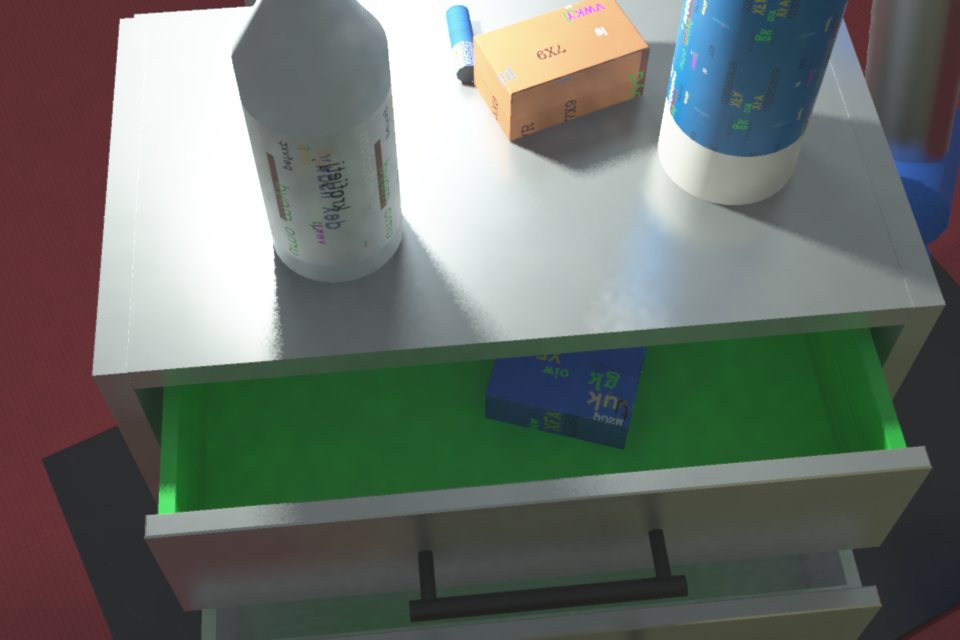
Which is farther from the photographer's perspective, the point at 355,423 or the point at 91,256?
the point at 91,256

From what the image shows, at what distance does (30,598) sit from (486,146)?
4.712ft

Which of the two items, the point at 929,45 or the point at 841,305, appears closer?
the point at 841,305

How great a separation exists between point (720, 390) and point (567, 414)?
0.103m

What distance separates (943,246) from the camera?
222.7 centimetres

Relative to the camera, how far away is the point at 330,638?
0.697m

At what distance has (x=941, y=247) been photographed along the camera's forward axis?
222.6 centimetres

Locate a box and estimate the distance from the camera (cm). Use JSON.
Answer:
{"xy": [559, 66], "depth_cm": 68.9}

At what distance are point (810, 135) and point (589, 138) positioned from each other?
0.124m

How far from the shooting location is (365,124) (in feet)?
1.874

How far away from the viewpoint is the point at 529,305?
651mm

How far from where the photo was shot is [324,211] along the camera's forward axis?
609mm

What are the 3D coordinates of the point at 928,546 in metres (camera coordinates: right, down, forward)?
(0.390, 0.197, 1.106)

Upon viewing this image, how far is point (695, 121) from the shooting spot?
25.50 inches

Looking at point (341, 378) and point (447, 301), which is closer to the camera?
point (447, 301)

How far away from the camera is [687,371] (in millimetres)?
765

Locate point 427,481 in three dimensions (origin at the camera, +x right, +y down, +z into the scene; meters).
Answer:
(-0.030, 0.092, 0.725)

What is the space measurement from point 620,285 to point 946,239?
68.90 inches
